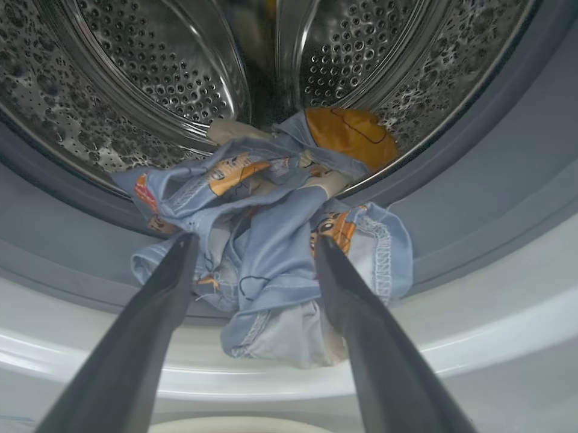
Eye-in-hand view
Prompt: Pick the nearer of the spot at pixel x=49, y=234 and the spot at pixel x=272, y=415.
Response: the spot at pixel x=49, y=234

Prompt: Depth of the spot at pixel x=12, y=229 from the viewer (inches)?
Response: 6 inches

Prompt: please estimate depth for the spot at pixel x=504, y=167
[inches]
Response: 5 inches

Prompt: Estimate the distance between the camera and the spot at pixel x=71, y=297. [inches]
Response: 6 inches

Prompt: Depth-wise, how much farther is the spot at pixel x=295, y=412 than the spot at pixel x=16, y=316 (inches)?
Response: 3 inches

Prompt: How much distance lies between the spot at pixel x=504, y=167 and the spot at pixel x=12, y=229, point to point (inches)?
Response: 10 inches

Prompt: For the log: distance between the spot at pixel x=295, y=412 and the spot at pixel x=71, y=297 (inches)?
Response: 7 inches

